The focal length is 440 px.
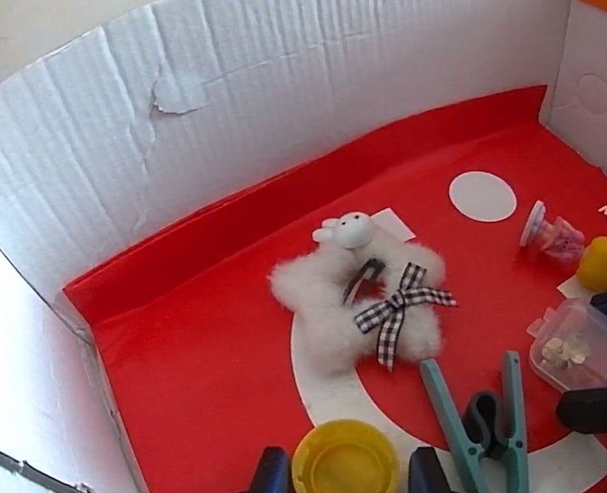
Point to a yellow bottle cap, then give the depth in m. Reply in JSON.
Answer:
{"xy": [345, 479], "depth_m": 0.111}

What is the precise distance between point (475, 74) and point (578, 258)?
0.100 m

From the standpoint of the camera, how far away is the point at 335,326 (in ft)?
0.450

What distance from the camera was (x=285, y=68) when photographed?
150 millimetres

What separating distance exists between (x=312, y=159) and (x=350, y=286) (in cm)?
5.9

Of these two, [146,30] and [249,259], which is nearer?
[146,30]

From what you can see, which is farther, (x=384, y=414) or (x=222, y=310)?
(x=222, y=310)

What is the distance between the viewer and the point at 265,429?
0.425 feet

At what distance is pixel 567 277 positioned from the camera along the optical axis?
154 mm

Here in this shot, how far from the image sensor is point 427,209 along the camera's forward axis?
7.36 inches

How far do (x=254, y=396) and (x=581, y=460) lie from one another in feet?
0.367

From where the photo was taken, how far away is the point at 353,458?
115 millimetres

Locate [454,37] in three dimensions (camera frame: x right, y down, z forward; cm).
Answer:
(6.3, -9.7, 17.1)

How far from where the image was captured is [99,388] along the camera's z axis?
147 millimetres

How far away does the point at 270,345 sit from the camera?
15.0 cm

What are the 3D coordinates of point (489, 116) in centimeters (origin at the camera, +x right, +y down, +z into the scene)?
(9.3, -7.2, 20.6)

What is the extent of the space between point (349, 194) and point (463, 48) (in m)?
0.088

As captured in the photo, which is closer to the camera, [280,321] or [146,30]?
[146,30]
